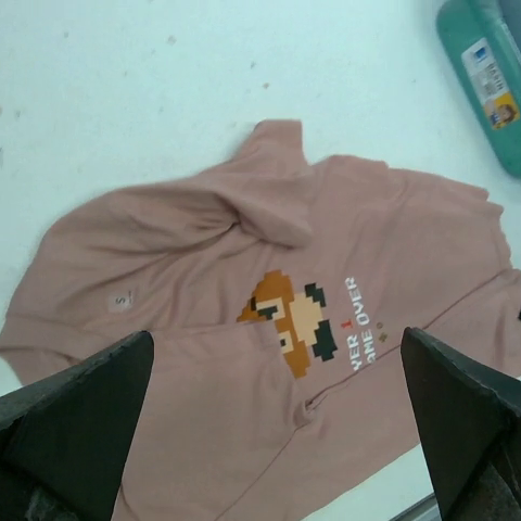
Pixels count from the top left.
Query: Looking at the gripper, is the fabric at (276, 274) off to its left or its right?
Result: Left
Query: What's the forward offset of the fabric at (276, 274) from the fingertips along the tool axis?
Result: 0.20 m
